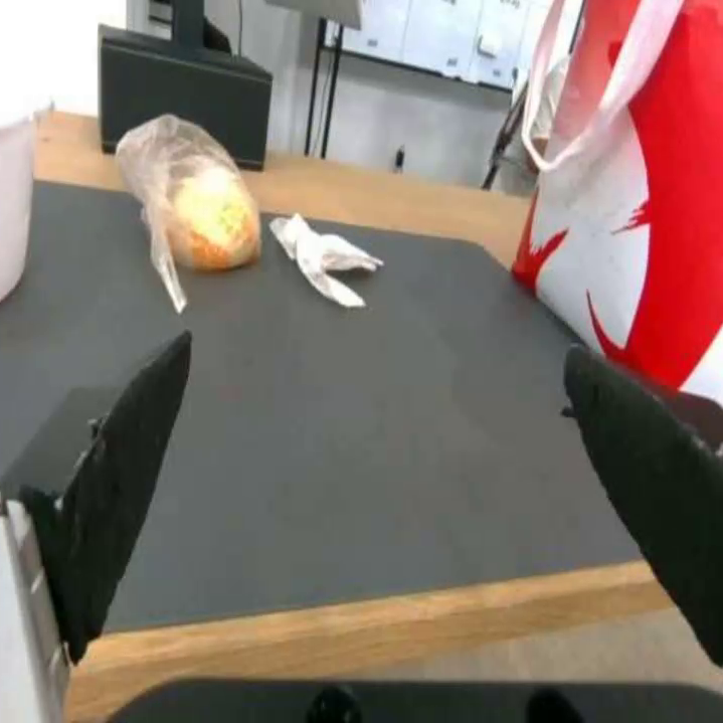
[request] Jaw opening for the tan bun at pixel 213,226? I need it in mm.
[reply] Close to 69 millimetres.
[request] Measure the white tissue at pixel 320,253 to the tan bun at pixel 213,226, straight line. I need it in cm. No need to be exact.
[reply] Looks like 9 centimetres.
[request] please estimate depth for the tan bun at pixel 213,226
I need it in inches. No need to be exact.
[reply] The camera is 15 inches from the tan bun at pixel 213,226.
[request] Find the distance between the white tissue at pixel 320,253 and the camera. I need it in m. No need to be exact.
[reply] I'd estimate 0.41 metres.
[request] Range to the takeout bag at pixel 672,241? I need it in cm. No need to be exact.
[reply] The depth is 33 centimetres.
